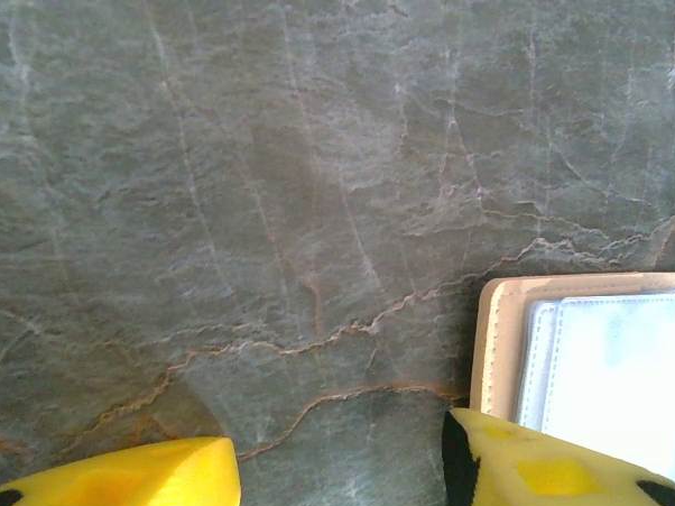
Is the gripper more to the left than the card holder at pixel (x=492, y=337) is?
yes

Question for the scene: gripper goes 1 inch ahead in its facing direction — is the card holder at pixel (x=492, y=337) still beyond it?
no

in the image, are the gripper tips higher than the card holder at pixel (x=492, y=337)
no

